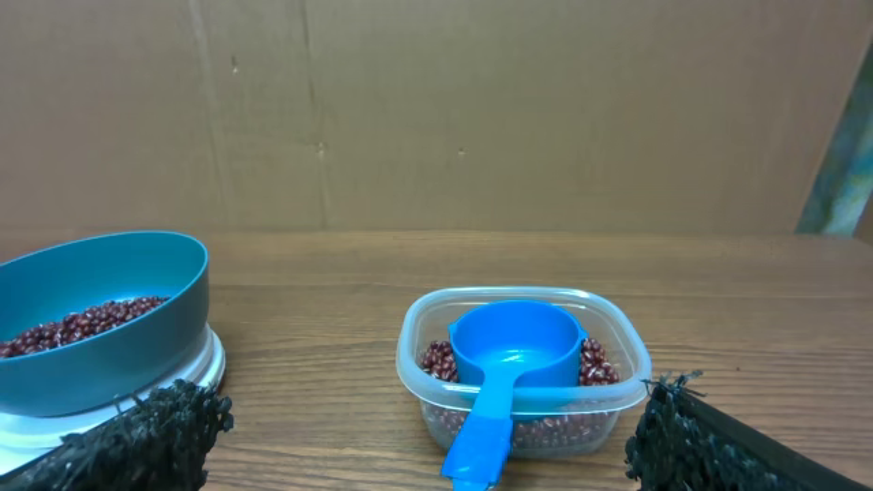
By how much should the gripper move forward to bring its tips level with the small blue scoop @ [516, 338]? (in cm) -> Around 20.3 centimetres forward.
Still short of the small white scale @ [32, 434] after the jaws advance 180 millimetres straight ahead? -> no
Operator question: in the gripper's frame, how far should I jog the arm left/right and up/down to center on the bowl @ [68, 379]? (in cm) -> The sideways and vertical offset from the gripper's axis to the bowl @ [68, 379] is 21.1 centimetres to the left and 10.6 centimetres down.
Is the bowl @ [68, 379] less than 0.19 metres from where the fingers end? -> no
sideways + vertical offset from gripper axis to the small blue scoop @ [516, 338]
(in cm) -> The sideways and vertical offset from the gripper's axis to the small blue scoop @ [516, 338] is 6.2 centimetres to the right and 13.4 centimetres down.
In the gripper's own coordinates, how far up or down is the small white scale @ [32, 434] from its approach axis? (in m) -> The gripper's vertical error to the small white scale @ [32, 434], expressed in its own frame, is 0.151 metres down.
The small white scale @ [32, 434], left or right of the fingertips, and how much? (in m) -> For the small white scale @ [32, 434]: 0.250 metres to the left.
